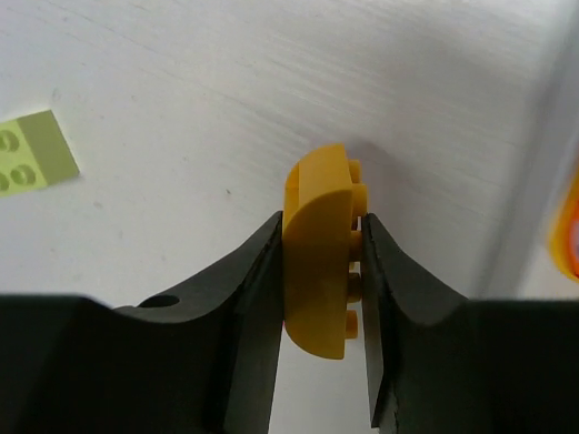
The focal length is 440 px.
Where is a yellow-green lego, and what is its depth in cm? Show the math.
Location: (29, 153)
Endpoints: (16, 118), (36, 189)
Span in pixels = sqrt((36 - 16)^2 + (189 - 118)^2) = 74 px
True span: about 3.1 cm
Depth = focal length * true span / span in pixels = 440 * 3.1 / 74 = 18.4 cm
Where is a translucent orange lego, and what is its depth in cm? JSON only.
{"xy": [326, 194], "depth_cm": 12.0}
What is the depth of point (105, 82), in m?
0.187
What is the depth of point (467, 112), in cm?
16.4
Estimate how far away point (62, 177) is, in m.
0.197
